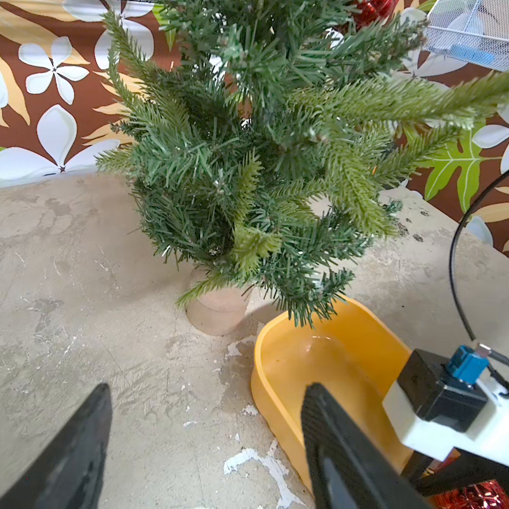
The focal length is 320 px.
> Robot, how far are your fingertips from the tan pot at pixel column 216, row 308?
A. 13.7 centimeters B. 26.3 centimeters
B.
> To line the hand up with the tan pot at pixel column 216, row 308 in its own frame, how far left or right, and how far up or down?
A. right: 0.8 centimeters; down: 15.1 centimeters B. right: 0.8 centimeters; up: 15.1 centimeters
A.
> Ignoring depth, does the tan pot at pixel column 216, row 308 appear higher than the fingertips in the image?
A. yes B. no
A.
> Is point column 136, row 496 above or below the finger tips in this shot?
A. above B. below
B.
